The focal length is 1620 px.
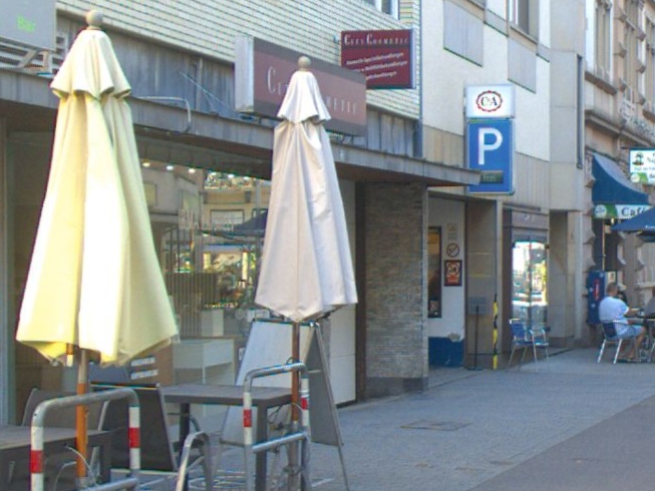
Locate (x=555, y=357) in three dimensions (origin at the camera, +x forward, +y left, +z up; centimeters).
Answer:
(2885, -408, -191)

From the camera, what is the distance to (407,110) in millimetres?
20322

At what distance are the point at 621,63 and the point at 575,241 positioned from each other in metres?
6.24

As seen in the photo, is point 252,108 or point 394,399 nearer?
point 252,108

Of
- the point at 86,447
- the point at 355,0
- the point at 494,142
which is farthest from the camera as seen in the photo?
the point at 494,142

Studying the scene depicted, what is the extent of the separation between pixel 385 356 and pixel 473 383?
2277mm

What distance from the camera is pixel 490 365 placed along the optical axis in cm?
2540

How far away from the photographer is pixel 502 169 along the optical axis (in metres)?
23.2

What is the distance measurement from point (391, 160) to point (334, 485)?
19.7 feet

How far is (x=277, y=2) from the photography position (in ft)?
52.7

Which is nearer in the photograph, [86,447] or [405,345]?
[86,447]

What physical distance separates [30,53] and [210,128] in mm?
2332

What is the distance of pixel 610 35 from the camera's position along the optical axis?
35.5 m

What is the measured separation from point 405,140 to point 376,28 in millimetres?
1830

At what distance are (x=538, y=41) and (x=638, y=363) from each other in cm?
562

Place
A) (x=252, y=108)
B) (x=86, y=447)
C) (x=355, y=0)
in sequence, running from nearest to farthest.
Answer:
(x=86, y=447)
(x=252, y=108)
(x=355, y=0)

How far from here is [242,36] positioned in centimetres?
1525

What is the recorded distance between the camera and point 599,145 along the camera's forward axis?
3417cm

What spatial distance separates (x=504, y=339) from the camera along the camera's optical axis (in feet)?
84.2

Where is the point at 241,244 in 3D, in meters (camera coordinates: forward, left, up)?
(16.81, 0.86, 0.00)

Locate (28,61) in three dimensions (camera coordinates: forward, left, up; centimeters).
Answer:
(1066, 187, 111)

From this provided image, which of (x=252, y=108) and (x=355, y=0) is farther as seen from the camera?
(x=355, y=0)

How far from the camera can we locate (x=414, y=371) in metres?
20.8
